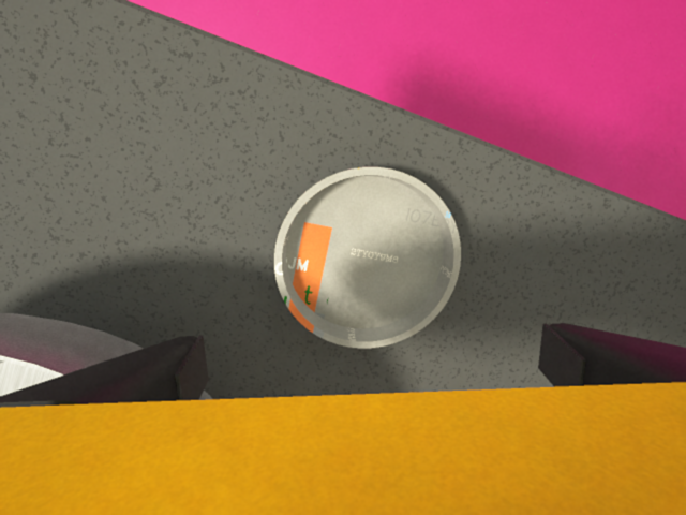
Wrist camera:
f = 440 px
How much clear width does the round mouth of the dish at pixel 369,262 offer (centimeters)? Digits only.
7.3
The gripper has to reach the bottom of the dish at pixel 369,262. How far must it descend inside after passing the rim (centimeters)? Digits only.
1.1
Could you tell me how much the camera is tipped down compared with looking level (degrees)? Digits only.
74
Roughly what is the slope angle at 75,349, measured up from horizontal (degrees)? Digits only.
80
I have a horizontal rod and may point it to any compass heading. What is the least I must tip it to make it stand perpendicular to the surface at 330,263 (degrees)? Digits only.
90
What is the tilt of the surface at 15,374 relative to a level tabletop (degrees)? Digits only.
0
